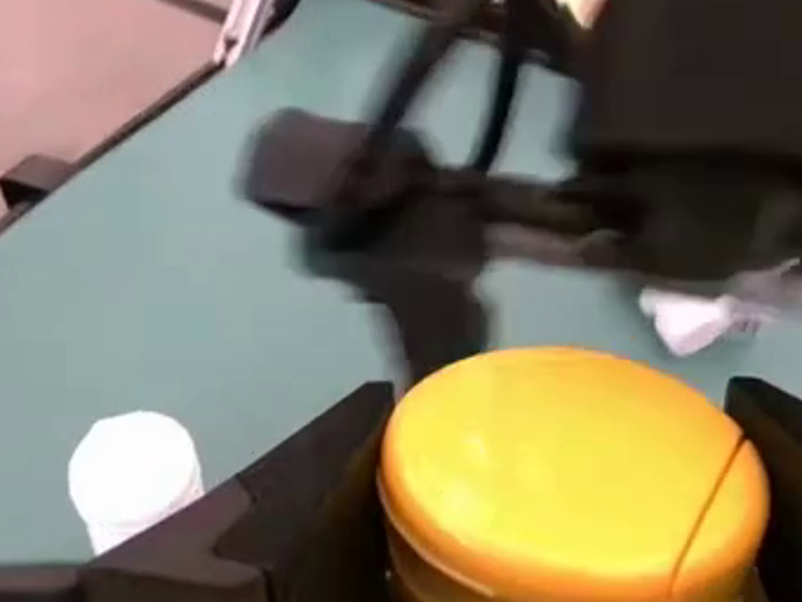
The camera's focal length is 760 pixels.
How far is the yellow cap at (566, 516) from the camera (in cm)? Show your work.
Physical size ≈ 4.3 cm
Edge pixels: (381, 479), (754, 554)
Size in the image = √((754 − 381)² + (554 − 479)²) = 380 px
Depth = focal length × physical size ÷ size in the image = 760 × 4.3 ÷ 380 = 8.6 cm
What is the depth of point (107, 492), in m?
0.24
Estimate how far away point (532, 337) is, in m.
0.41
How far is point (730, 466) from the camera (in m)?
0.09
